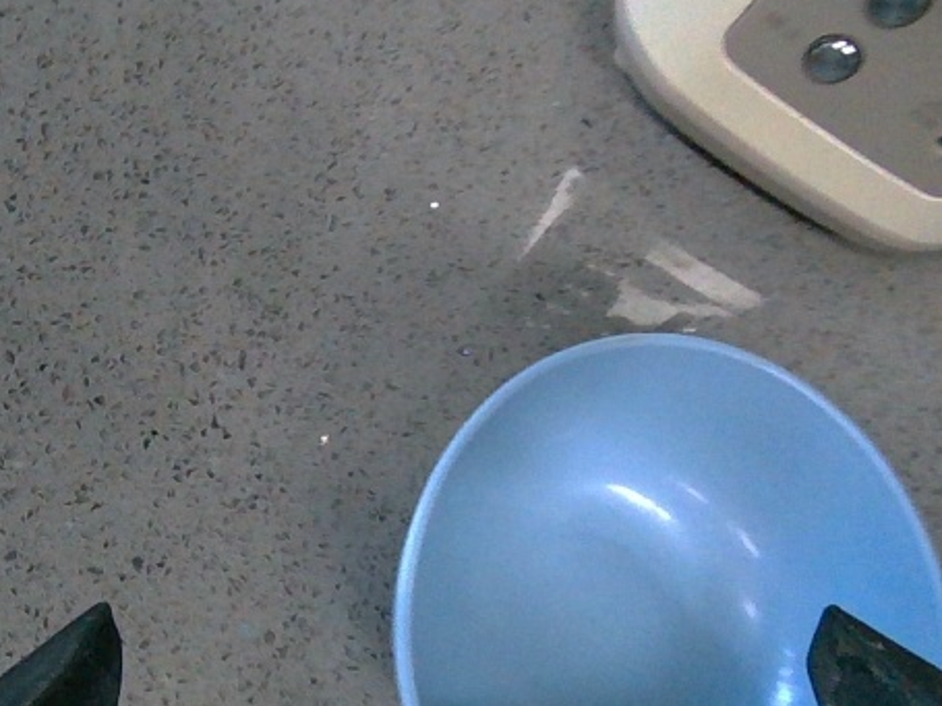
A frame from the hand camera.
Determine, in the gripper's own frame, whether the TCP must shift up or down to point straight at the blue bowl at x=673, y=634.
To aim directly at the blue bowl at x=673, y=634, the end effector must shift, in its own frame, down.

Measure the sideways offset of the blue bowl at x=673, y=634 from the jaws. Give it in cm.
The side-to-side move that centers the gripper on the blue bowl at x=673, y=634 is 7.4 cm to the right.

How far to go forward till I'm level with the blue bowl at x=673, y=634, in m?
In the gripper's forward direction, the gap from the tips to the blue bowl at x=673, y=634 measures 0.099 m.

